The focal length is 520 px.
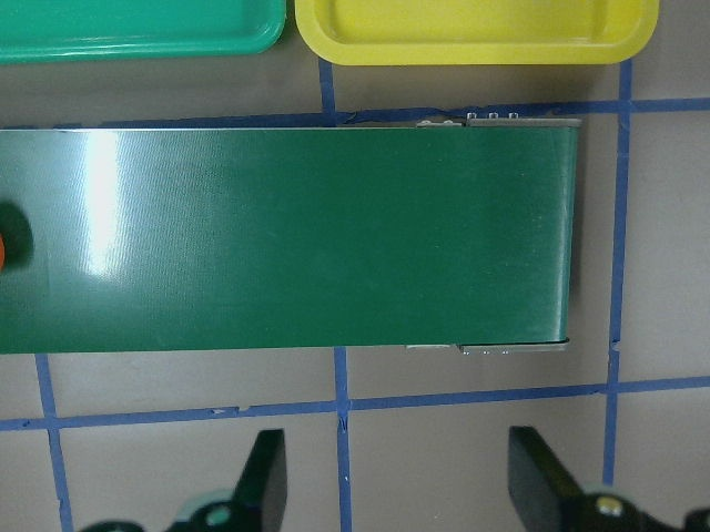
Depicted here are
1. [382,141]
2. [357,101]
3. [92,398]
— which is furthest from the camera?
[92,398]

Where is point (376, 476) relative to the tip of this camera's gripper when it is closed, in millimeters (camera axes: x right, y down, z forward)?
(5, 130, 299)

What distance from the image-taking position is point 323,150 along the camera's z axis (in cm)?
33.9

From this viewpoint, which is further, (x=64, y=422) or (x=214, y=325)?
(x=64, y=422)

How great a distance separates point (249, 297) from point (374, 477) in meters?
0.22

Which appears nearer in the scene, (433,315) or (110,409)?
(433,315)

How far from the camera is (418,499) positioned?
1.526 ft

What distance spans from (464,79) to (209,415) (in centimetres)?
34.7

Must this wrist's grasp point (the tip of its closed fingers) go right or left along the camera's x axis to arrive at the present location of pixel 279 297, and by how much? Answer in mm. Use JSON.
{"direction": "left", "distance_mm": 66}

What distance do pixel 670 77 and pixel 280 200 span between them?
326 millimetres

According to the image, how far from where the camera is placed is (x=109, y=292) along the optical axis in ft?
1.15

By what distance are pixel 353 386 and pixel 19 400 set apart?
0.28m

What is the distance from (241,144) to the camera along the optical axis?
337mm

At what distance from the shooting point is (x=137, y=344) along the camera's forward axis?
35.4 centimetres

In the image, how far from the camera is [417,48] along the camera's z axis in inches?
14.50

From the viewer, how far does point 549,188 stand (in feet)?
1.15

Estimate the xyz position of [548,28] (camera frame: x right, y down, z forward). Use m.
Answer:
(0.147, -0.183, 0.397)

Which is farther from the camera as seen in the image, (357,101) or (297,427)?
(297,427)

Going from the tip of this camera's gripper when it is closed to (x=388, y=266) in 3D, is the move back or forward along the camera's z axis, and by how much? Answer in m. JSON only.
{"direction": "forward", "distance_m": 0.194}

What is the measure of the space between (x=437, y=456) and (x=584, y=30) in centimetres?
37.2

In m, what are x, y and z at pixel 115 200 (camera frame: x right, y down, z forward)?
(-0.159, -0.044, 0.341)

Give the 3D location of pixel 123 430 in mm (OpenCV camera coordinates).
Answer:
(-200, 141, 441)

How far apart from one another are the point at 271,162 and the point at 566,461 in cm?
36.9

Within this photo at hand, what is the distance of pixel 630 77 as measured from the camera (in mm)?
408

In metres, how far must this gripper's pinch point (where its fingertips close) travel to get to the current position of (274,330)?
0.21

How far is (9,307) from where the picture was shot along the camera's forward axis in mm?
347

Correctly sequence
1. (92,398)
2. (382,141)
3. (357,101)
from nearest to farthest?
(382,141) → (357,101) → (92,398)
